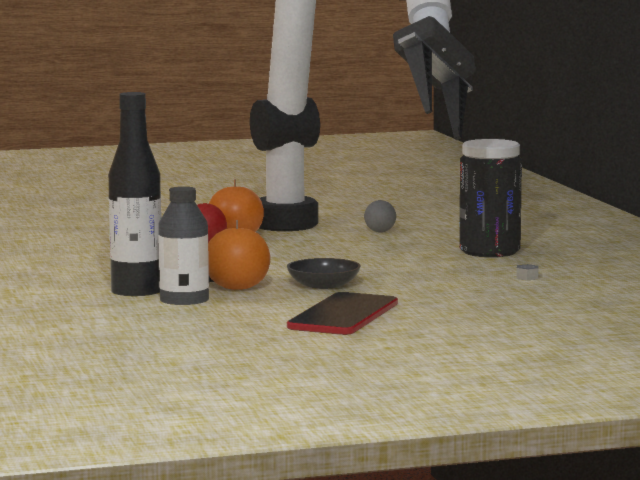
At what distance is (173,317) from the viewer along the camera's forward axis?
2.254 meters

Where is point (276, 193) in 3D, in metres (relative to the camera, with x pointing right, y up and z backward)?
(-0.058, 0.062, -2.732)

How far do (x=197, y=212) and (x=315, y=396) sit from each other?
43.0 cm

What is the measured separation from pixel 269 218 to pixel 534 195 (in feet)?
1.508

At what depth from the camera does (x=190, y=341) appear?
215.0 centimetres

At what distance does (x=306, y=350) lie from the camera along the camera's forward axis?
211.1 cm

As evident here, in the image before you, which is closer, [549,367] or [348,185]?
[549,367]

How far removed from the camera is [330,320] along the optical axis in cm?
220.3

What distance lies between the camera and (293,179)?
272.8 centimetres

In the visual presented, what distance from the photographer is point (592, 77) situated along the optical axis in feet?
9.657

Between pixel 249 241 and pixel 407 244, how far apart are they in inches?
13.40

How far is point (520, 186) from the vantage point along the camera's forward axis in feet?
8.393

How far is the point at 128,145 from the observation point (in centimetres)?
233.4

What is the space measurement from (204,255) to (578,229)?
0.632 m

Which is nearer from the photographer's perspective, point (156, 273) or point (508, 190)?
point (156, 273)

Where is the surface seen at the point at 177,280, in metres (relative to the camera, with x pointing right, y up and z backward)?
(-0.161, -0.046, -2.307)

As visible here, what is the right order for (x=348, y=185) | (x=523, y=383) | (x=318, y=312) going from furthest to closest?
(x=348, y=185), (x=318, y=312), (x=523, y=383)
